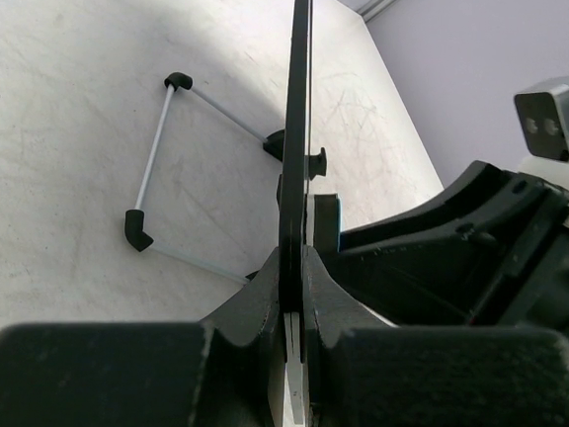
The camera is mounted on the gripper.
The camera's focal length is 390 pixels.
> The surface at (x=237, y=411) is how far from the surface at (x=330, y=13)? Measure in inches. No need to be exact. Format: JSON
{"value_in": 30}
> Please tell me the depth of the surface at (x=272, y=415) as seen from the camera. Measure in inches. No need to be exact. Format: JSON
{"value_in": 3}
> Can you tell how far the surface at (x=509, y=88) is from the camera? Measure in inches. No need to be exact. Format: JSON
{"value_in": 30}
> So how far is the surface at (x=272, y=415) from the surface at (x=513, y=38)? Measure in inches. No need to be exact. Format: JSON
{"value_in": 35}
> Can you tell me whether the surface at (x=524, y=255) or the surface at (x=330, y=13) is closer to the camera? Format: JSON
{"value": "surface at (x=524, y=255)"}
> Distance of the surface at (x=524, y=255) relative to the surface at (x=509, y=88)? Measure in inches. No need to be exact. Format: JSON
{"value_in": 28}
